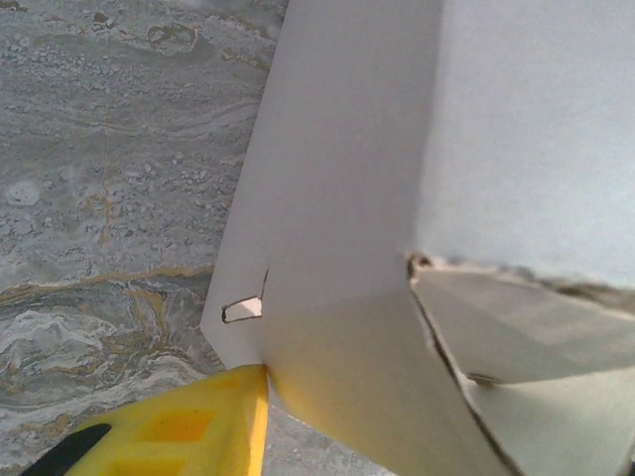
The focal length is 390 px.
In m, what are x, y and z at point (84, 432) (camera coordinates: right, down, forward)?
(-0.038, 0.031, 0.062)

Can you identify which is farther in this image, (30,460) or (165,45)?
(165,45)

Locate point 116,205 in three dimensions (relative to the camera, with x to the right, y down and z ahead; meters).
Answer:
(-0.082, -0.013, 0.154)

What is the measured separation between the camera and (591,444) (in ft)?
0.167

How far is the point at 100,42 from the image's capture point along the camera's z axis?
0.168 m

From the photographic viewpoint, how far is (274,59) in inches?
7.39

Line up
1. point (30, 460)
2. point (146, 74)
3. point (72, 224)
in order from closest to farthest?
point (30, 460) → point (72, 224) → point (146, 74)

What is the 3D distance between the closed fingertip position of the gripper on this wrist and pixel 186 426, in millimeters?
36

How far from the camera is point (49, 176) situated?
0.489 ft

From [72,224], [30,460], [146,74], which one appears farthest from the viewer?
[146,74]

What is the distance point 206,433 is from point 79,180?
0.131m

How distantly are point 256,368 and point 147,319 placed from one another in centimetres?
8.1

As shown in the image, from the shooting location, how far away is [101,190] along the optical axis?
15.4 cm

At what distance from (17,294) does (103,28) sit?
0.386 ft

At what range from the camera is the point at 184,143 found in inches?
6.67

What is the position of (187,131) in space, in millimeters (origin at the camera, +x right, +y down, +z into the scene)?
(-60, -47, 171)

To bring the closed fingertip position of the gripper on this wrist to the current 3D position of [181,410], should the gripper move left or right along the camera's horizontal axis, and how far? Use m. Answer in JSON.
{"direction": "left", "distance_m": 0.027}

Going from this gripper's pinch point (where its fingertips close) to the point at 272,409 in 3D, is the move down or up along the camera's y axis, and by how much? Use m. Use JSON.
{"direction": "down", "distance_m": 0.033}

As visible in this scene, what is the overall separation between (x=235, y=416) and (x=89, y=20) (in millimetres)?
184

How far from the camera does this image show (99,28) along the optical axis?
169 mm

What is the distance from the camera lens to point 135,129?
0.164 m

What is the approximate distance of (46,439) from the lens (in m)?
0.130

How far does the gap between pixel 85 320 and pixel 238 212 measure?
6.8 cm

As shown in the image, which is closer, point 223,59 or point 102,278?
point 102,278

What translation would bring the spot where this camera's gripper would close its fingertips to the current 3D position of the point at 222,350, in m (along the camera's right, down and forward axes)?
(-0.037, 0.005, 0.046)

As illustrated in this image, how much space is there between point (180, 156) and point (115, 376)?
0.299 feet
